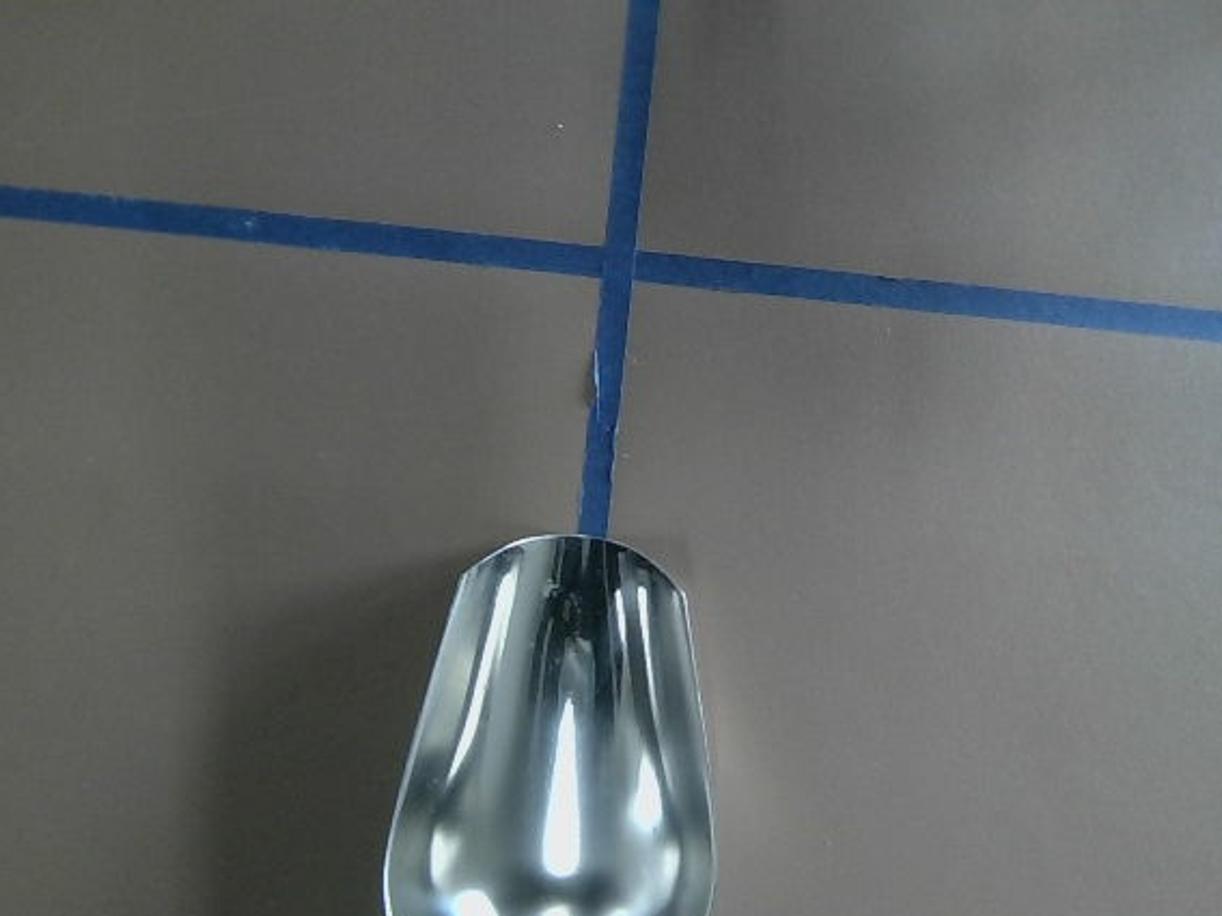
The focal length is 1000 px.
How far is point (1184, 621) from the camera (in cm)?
33.8
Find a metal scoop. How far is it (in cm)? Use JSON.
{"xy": [548, 867], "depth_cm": 30.9}
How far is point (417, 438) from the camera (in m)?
0.325
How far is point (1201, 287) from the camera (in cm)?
33.1
